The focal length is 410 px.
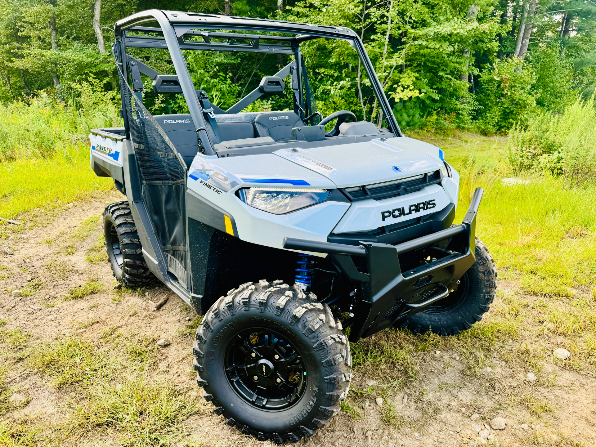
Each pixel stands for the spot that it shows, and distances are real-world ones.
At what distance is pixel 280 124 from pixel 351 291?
1.74 metres

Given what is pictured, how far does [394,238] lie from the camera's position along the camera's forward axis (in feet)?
6.62

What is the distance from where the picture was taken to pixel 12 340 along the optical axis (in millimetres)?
2883

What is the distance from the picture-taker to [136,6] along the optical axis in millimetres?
15117

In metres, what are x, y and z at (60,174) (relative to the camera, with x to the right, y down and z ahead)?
(-3.88, -0.80, 6.66)

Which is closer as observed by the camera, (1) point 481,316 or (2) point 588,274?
(1) point 481,316

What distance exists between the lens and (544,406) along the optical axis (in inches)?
92.0

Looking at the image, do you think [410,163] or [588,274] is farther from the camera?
[588,274]

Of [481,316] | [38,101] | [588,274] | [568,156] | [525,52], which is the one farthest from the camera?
[525,52]

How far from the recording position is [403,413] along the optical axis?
2287 mm

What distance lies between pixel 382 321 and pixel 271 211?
2.68ft

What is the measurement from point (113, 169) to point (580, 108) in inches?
262

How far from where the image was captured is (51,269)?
13.2 feet

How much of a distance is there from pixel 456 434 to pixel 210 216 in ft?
5.66

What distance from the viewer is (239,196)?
1.92 metres

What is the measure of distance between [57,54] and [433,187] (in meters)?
15.3

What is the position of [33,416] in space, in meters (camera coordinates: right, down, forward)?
(-1.45, 1.06, 2.24)

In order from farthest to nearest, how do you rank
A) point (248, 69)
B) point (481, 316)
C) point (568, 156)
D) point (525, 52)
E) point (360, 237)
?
1. point (525, 52)
2. point (248, 69)
3. point (568, 156)
4. point (481, 316)
5. point (360, 237)

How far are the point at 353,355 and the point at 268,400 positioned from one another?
78 centimetres

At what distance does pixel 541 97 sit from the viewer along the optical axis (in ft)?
51.6

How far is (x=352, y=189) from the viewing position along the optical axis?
197cm

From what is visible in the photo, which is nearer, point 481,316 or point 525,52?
point 481,316

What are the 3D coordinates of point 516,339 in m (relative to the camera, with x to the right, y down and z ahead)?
(1.58, 0.84, 2.94)
